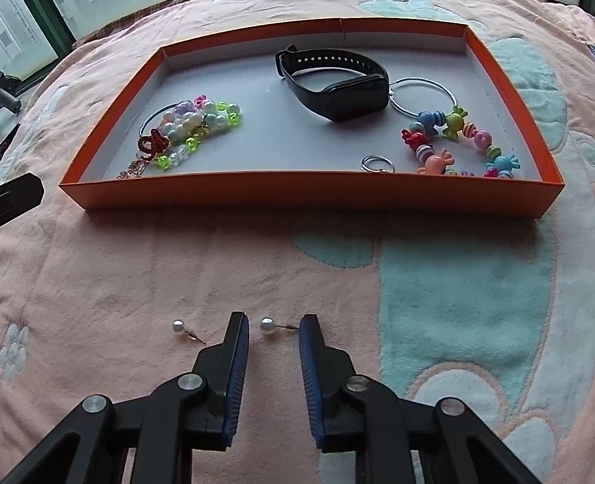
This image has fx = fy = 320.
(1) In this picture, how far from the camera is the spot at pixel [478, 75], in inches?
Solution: 7.8 in
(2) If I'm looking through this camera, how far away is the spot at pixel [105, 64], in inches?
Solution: 14.3 in
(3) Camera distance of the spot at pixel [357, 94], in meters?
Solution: 0.176 m
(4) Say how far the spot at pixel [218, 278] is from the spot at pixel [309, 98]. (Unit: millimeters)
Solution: 123 mm
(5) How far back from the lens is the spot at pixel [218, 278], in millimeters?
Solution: 148 mm
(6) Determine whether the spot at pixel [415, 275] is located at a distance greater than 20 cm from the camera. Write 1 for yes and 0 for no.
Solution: 0
